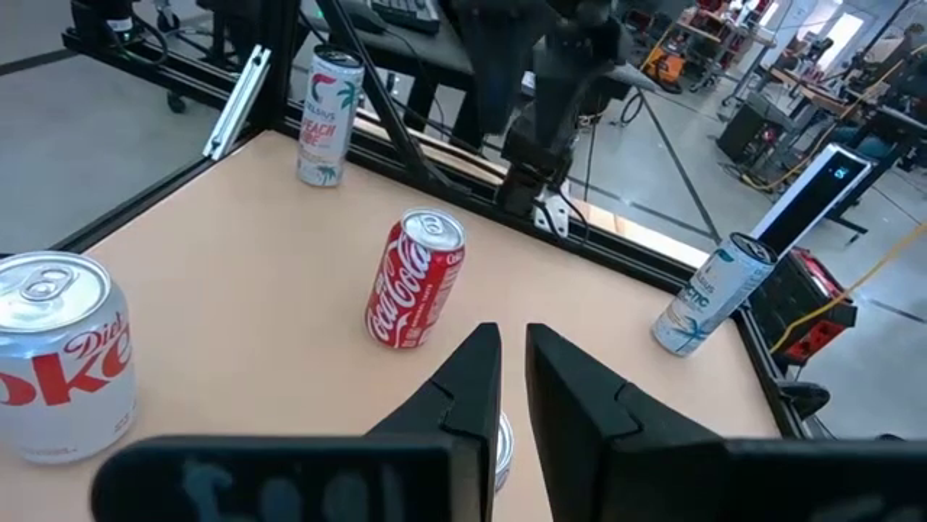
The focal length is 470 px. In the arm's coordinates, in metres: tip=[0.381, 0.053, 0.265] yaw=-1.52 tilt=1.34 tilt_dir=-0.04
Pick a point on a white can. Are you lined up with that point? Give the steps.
White can: at (65, 342)
Where the gripper would land if lowered vertically: below the picture
Error right in the picture: about -0.165 m
Error up in the picture: about 0.083 m
Picture right, in the arm's axes = (cos(yaw), sin(yaw)) = (cos(-1.52), sin(-1.52)) = (0.051, -0.999)
Picture up, in the arm's axes = (-sin(yaw), cos(yaw)) = (0.999, 0.051)
Move = error right * picture right + error up * picture up = -0.165 * (0.051, -0.999) + 0.083 * (0.999, 0.051) = (0.075, 0.169) m
Goal = tip + move = (0.381, 0.053) + (0.075, 0.169) = (0.456, 0.222) m
Distance to move = sqrt(0.075^2 + 0.169^2) = 0.185 m
Lined up (within 0.02 m)? 0.185 >= 0.02, so no
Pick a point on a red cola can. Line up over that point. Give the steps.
Red cola can: at (423, 253)
Where the gripper would land if lowered vertically: below the picture
Error right in the picture: about -0.003 m
Error up in the picture: about 0.220 m
Picture right, in the arm's axes = (cos(yaw), sin(yaw)) = (cos(-1.52), sin(-1.52)) = (0.051, -0.999)
Picture up, in the arm's axes = (-sin(yaw), cos(yaw)) = (0.999, 0.051)
Move = error right * picture right + error up * picture up = -0.003 * (0.051, -0.999) + 0.220 * (0.999, 0.051) = (0.220, 0.014) m
Goal = tip + move = (0.381, 0.053) + (0.220, 0.014) = (0.601, 0.067) m
Distance to move = sqrt(0.220^2 + 0.014^2) = 0.220 m
Lined up before moving (within 0.02 m)? 0.220 >= 0.02, so no
